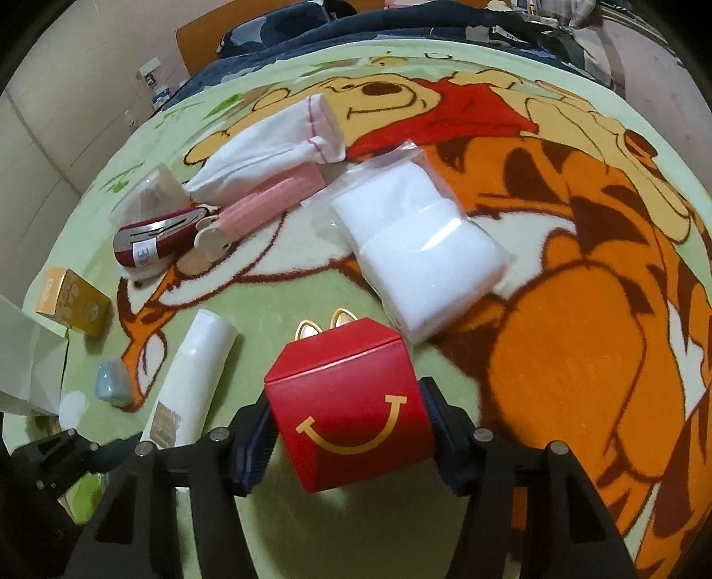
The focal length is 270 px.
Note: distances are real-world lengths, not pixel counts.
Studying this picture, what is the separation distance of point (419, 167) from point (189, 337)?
0.163m

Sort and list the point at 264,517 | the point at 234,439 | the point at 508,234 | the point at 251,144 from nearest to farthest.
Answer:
1. the point at 234,439
2. the point at 264,517
3. the point at 508,234
4. the point at 251,144

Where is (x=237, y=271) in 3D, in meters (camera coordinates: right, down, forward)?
(-0.079, -0.026, 0.179)

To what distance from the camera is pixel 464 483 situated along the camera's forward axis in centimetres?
6.2

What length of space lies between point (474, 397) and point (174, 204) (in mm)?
298

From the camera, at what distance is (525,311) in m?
0.128

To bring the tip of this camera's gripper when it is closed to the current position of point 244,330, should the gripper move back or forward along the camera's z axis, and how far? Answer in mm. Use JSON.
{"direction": "forward", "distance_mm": 28}

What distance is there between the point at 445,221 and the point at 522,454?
10.4cm

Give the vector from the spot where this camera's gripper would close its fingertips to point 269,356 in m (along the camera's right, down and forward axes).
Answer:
(-0.046, -0.009, 0.017)

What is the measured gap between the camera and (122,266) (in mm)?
188

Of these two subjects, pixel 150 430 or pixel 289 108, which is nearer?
pixel 150 430

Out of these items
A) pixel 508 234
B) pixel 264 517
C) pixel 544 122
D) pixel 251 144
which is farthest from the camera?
pixel 544 122

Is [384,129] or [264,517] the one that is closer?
[264,517]

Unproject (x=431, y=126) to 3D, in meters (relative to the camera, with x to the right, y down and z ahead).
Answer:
(0.077, -0.172, 0.211)

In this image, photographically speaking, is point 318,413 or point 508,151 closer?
point 318,413

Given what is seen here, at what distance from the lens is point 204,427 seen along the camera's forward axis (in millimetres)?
133

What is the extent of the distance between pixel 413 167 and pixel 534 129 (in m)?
0.213

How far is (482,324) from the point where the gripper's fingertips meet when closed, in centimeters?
7.3

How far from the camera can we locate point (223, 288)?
175 millimetres

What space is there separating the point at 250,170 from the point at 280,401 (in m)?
0.164

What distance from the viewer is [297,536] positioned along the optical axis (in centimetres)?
9.9

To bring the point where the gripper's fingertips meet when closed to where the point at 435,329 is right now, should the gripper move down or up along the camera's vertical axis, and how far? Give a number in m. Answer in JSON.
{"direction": "up", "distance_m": 0.027}

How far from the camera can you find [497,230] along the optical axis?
15.1 cm

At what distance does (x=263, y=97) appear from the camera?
352 millimetres

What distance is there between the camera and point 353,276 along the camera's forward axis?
0.518ft

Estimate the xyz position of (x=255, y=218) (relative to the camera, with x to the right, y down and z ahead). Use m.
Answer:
(-0.069, -0.065, 0.185)

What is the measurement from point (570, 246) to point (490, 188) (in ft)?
0.234
